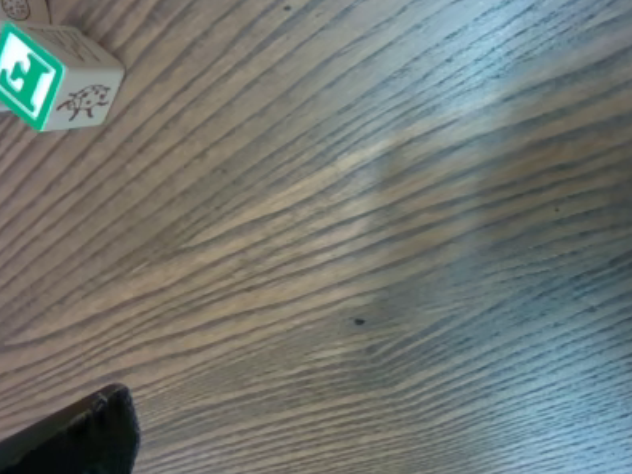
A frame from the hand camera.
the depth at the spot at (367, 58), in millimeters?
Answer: 182 millimeters.
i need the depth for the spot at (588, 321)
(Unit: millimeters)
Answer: 176 millimeters.
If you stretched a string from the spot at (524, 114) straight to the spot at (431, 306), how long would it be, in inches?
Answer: 3.1 inches.
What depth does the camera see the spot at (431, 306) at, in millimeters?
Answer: 199 millimeters.
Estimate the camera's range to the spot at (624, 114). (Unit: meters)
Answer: 0.153 meters.
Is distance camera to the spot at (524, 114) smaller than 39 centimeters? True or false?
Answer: True.
